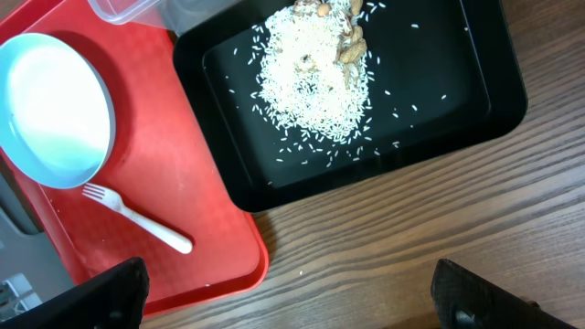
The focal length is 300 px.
* **sideways alignment to the white fork:** 10.0 inches left
* **tool tip to the black tray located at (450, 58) along axis:** 8.2 inches
* **TCP to the white fork along tool axis:** 10.2 inches
* **the black tray side relative to gripper (left/right):** right
* **the black tray above/below tool axis (wrist cam):** 1.9 inches up
